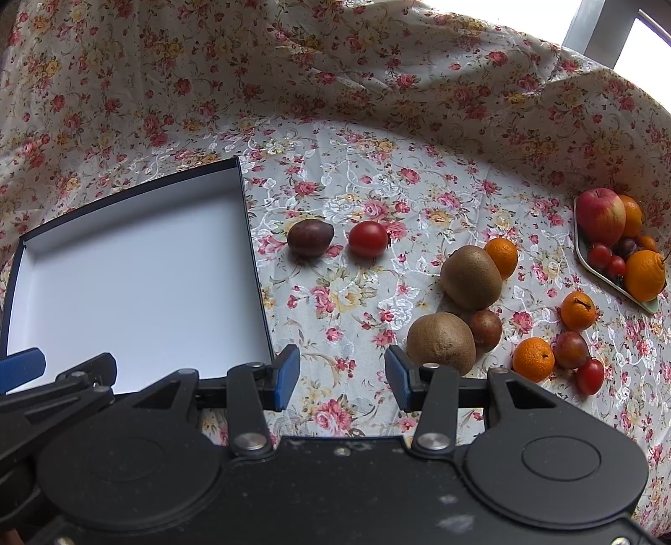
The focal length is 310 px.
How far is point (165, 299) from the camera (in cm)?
25.3
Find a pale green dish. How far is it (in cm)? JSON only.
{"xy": [604, 279], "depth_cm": 29.1}
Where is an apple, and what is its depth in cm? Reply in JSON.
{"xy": [601, 215], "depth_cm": 28.2}
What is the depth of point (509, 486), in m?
0.040
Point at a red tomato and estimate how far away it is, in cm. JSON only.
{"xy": [368, 238], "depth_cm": 27.8}
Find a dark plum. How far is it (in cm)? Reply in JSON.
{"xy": [310, 237], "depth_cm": 27.2}
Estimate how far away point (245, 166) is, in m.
0.350
